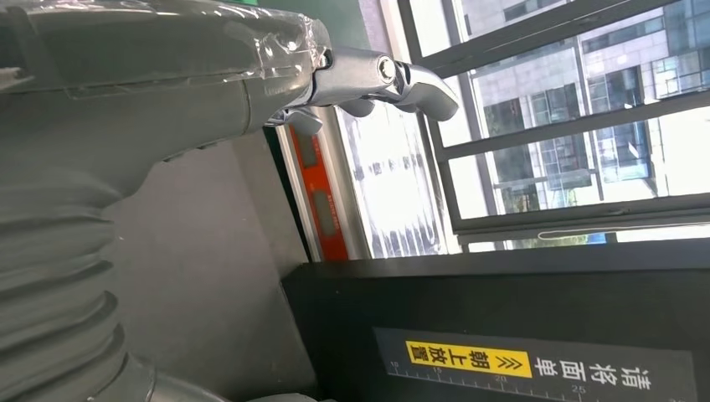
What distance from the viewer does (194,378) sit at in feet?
0.877

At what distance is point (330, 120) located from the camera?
0.389m
